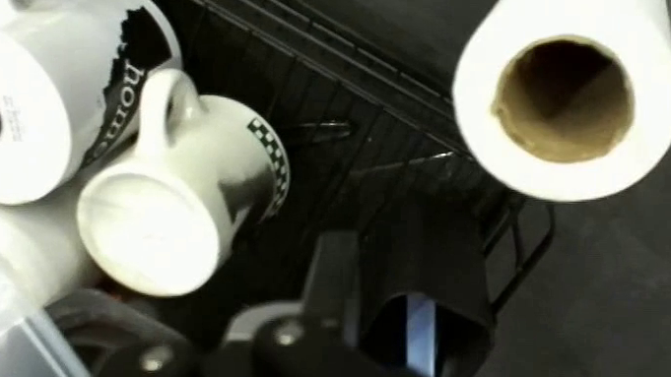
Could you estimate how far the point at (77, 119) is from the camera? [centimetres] 32.5 centimetres
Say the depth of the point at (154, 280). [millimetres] 368 millimetres
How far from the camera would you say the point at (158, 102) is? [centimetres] 36.0 centimetres
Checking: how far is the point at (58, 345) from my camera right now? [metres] 0.282 metres
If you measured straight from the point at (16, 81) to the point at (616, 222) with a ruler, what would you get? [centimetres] 33.3 centimetres
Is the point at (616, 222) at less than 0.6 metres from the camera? yep
